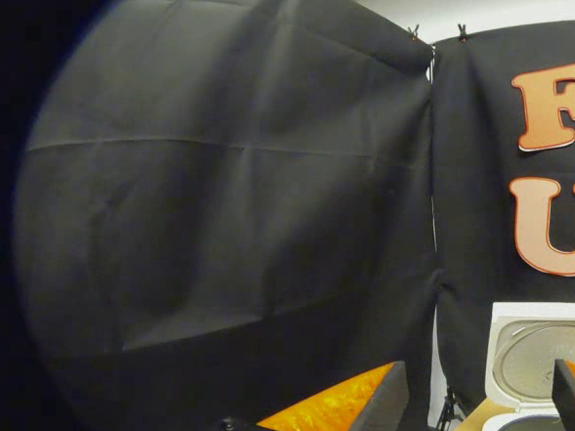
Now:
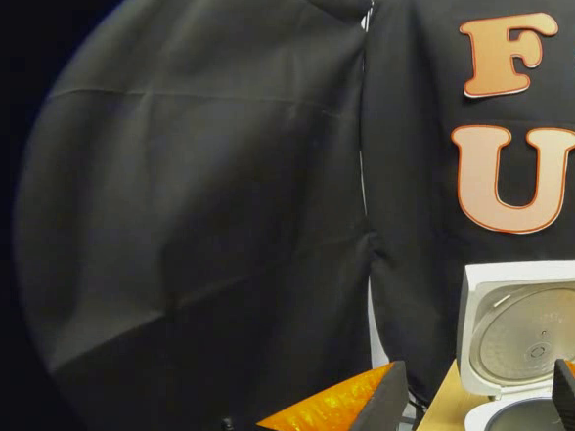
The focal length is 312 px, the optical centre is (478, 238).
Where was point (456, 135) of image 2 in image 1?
[513, 186]
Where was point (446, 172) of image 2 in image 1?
[505, 219]
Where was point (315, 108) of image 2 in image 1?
[390, 161]
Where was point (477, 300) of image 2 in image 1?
[498, 330]
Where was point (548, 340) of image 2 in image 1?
hidden
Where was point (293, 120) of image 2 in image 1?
[371, 172]
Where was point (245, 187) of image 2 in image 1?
[331, 227]
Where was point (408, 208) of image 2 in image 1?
[472, 248]
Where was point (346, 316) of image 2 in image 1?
[413, 335]
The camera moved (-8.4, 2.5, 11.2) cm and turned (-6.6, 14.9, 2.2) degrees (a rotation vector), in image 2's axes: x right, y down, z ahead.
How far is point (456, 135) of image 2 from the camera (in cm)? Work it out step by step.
Same point in image 1: (513, 186)
Lens distortion: too large to triangulate
Estimated depth ≈ 83.2 cm
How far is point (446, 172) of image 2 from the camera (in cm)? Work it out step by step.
Same point in image 1: (505, 219)
Lens distortion: too large to triangulate
Estimated depth ≈ 87.8 cm
